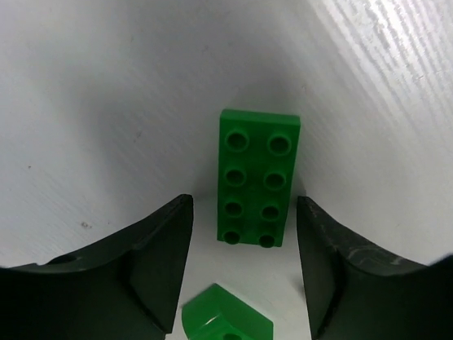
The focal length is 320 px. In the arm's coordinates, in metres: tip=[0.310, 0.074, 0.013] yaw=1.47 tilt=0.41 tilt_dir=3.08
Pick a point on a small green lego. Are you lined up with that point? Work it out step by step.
Small green lego: at (223, 327)
Spot straight below the gripper: (243, 202)
Offset right in the picture ≈ -0.011 m
Offset up in the picture ≈ -0.072 m
Picture right, in the arm's axes = (cos(yaw), sin(yaw)) = (cos(1.47), sin(1.47)) = (0.101, 0.995)
Picture up, in the arm's axes = (-sin(yaw), cos(yaw)) = (-0.995, 0.101)
Move = offset right · picture right + offset up · picture up = -0.011 · (0.101, 0.995) + (-0.072) · (-0.995, 0.101) = (0.071, -0.018) m
Goal = tip + move = (0.310, 0.074) + (0.071, -0.018) = (0.381, 0.056) m
Distance to move = √(0.071² + (-0.018)²) = 0.073 m
Lined up (within 0.02 m)? 0.073 ≥ 0.02, so no
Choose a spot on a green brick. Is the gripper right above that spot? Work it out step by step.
Green brick: at (257, 141)
Spot straight below the gripper: (243, 202)
Offset right in the picture ≈ 0.008 m
Offset up in the picture ≈ 0.035 m
Picture right, in the arm's axes = (cos(yaw), sin(yaw)) = (cos(1.47), sin(1.47)) = (0.101, 0.995)
Picture up, in the arm's axes = (-sin(yaw), cos(yaw)) = (-0.995, 0.101)
Move = offset right · picture right + offset up · picture up = 0.008 · (0.101, 0.995) + 0.035 · (-0.995, 0.101) = (-0.034, 0.011) m
Goal = tip + move = (0.310, 0.074) + (-0.034, 0.011) = (0.276, 0.085) m
Distance to move = √((-0.034)² + 0.011²) = 0.036 m
Lined up (within 0.02 m)? 0.036 ≥ 0.02, so no
